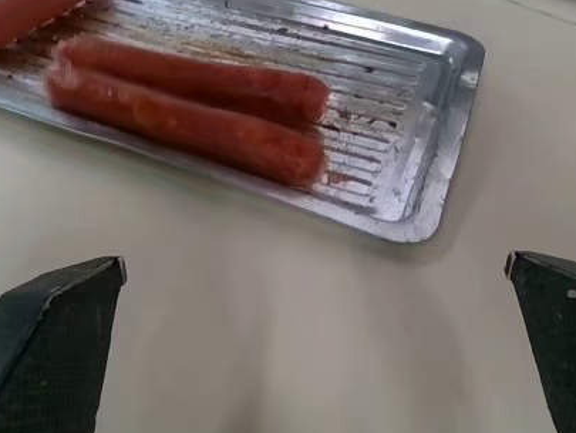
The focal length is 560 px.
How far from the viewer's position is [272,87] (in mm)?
196

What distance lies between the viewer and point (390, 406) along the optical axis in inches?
5.03

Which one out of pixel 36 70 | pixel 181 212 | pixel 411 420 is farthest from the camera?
pixel 36 70

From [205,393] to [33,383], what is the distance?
0.213 ft

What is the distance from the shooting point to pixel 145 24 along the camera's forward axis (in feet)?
0.837

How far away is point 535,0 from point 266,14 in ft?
0.603

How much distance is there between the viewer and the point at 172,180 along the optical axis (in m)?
0.181

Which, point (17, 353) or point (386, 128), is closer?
point (17, 353)

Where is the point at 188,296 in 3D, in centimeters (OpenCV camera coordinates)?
(-2.6, 2.1, 14.5)

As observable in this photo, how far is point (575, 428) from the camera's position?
3.03 inches

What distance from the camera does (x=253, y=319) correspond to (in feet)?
0.466

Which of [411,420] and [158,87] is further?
[158,87]

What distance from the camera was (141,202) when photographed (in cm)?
17.2

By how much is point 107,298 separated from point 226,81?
12.1 centimetres

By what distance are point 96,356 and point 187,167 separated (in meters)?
0.099

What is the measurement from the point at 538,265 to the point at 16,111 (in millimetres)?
173

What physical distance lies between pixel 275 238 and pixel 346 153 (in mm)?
46

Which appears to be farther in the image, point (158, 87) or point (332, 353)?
point (158, 87)

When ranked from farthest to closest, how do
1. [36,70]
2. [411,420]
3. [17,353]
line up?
[36,70], [411,420], [17,353]

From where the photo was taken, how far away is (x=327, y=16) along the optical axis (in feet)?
0.859

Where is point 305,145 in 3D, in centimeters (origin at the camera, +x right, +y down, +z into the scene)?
(0.5, -2.1, 16.9)

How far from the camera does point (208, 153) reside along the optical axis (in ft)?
0.575

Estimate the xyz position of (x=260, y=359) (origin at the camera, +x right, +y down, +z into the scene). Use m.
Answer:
(-0.007, 0.035, 0.133)
